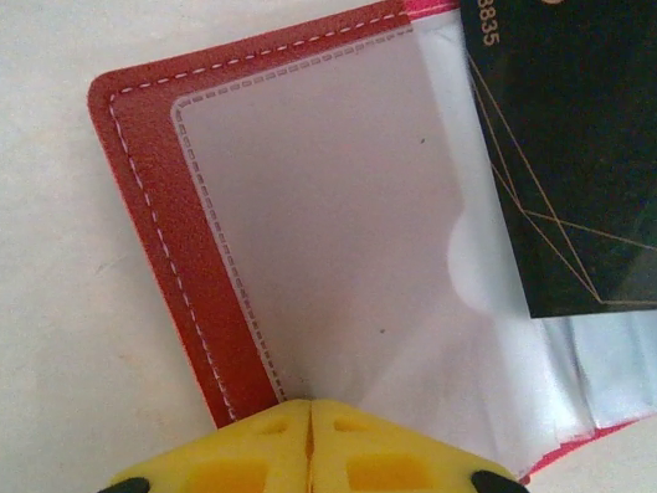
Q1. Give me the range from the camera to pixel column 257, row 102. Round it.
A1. 9 cm

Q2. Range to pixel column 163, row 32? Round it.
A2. 8 cm

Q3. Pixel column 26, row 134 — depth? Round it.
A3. 8 cm

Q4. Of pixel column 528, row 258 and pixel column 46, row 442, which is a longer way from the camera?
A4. pixel column 528, row 258

